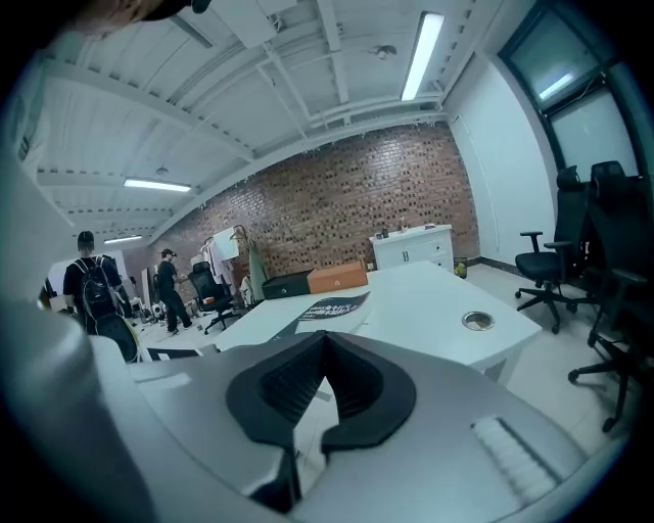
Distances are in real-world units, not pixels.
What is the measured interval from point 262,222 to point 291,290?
7.108 ft

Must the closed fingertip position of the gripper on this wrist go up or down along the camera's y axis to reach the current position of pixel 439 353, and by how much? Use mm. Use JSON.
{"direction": "down", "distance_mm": 97}

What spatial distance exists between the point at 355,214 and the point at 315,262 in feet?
3.085

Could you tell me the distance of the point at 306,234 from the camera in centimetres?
233.8

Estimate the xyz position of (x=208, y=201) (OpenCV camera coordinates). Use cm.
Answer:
(-243.4, -111.7, 259.6)

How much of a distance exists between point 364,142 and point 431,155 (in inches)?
40.25

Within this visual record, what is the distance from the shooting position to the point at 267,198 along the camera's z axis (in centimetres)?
235.8

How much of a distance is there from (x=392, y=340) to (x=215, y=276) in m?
2.648

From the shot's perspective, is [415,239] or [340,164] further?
[340,164]

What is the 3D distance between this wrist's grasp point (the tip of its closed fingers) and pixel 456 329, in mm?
272

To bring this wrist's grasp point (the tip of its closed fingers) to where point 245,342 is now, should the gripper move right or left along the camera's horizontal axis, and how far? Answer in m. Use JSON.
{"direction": "left", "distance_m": 0.213}

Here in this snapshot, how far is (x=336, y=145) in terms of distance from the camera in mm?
2017

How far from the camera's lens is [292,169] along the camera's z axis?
219.8 cm

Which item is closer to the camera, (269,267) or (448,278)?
(448,278)

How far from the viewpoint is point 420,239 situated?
1650 mm

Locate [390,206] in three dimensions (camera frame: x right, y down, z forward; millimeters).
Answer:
(884, -700, 2036)

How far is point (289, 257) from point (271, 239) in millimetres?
442

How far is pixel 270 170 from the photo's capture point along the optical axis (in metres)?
2.268

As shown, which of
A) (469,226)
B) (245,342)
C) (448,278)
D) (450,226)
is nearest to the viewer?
(245,342)

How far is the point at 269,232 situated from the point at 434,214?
2.570 m

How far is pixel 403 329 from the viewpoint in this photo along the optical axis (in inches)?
10.70

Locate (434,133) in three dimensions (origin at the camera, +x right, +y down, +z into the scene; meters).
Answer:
(1.623, -1.878, 1.693)

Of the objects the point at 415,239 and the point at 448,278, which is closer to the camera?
the point at 448,278

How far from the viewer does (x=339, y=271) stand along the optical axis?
0.617 meters

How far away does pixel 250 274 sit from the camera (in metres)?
2.108

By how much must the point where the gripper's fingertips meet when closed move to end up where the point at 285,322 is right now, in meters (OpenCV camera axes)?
(-0.119, 0.142, 0.320)

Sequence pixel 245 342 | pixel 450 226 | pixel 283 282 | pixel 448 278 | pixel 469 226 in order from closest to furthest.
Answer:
1. pixel 245 342
2. pixel 448 278
3. pixel 283 282
4. pixel 450 226
5. pixel 469 226
